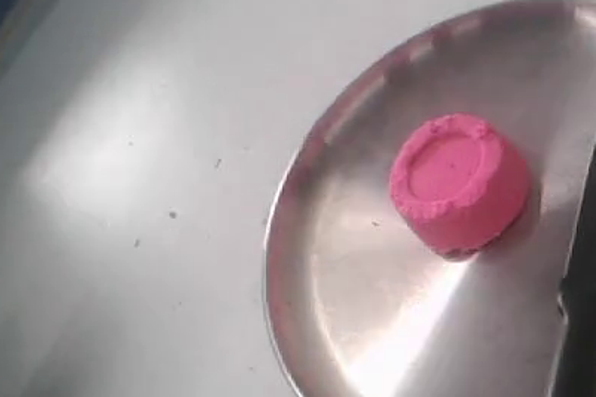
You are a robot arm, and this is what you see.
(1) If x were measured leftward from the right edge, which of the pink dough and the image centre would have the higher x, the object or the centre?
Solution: the centre
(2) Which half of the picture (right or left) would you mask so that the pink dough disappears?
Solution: right
